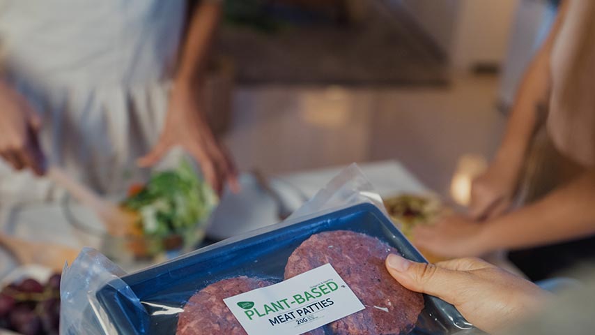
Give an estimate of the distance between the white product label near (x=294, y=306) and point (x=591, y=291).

26.6 centimetres

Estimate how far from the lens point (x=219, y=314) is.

65.4 centimetres

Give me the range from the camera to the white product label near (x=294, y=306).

66.5 centimetres

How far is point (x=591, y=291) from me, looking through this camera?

48.5 centimetres

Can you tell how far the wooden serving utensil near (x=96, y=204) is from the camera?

115.0 centimetres

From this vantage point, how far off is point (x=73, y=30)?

125.9 centimetres

